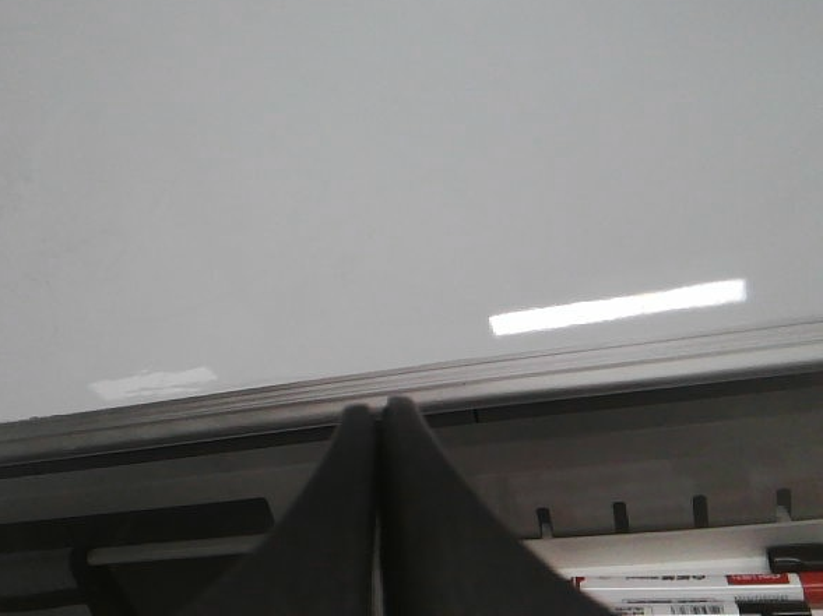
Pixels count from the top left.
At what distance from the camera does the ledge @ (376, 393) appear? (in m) 0.309 meters.
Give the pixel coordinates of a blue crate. Blue crate not visible.
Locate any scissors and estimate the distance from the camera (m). No scissors in this image.
